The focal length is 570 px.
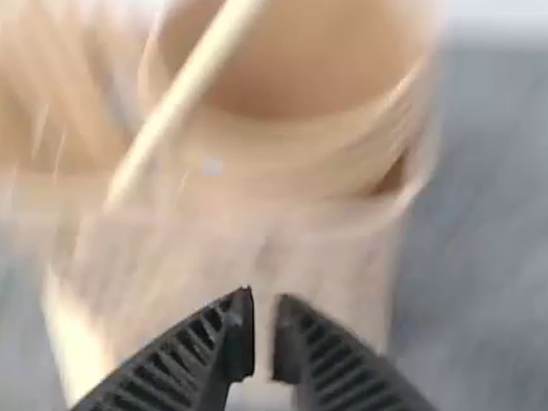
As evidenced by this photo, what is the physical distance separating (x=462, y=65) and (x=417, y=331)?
7.41 inches

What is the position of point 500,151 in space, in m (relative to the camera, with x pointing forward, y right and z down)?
(0.334, 0.134, -0.032)

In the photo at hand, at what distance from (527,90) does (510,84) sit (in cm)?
1.1

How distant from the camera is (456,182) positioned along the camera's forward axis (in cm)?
32.7

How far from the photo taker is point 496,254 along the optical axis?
0.299m

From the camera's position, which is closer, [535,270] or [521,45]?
[535,270]

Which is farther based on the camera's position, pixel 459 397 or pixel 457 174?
pixel 457 174

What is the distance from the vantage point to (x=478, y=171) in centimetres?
32.8

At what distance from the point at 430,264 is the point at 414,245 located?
0.047ft

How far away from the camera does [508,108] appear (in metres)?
0.350

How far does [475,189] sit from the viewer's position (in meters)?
0.322

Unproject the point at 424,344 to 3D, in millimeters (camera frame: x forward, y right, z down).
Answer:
(279, 74, 69)

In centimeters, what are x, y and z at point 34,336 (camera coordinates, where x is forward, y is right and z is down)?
(30.8, -12.7, 7.0)

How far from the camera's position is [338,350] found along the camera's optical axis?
0.348ft

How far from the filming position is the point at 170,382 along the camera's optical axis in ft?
0.324

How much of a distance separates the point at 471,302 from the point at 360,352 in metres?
0.201

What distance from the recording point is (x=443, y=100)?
36.2 cm

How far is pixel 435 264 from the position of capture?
301mm

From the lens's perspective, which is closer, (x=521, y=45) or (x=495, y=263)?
(x=495, y=263)

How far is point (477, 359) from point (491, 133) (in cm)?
14.1
